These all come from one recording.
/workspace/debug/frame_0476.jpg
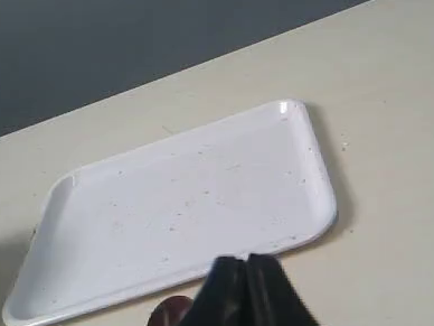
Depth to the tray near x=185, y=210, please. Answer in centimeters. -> Approx. 44.6 centimeters.
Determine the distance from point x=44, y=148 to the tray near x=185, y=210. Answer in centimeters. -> Approx. 27.0 centimeters.
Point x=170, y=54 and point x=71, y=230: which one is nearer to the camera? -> Point x=71, y=230.
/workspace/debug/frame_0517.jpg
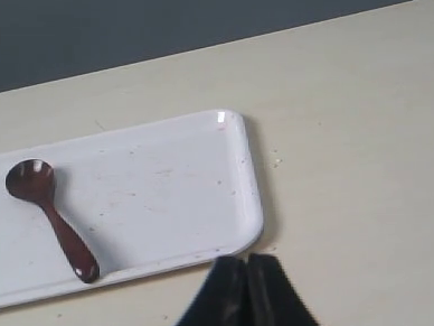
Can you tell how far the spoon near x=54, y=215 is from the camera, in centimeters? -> Approx. 43.0 centimeters.
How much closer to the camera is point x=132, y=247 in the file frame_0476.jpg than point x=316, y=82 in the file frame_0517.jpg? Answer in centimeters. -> 9.1 centimeters.
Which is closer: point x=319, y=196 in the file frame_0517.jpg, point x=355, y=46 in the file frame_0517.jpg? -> Point x=319, y=196 in the file frame_0517.jpg.
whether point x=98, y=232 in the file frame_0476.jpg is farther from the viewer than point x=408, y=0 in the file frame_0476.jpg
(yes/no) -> No.
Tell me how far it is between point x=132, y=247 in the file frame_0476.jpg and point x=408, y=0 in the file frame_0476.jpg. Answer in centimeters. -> Approx. 39.3 centimeters.
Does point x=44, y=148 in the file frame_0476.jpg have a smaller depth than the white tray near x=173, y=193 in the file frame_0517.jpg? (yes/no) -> No.
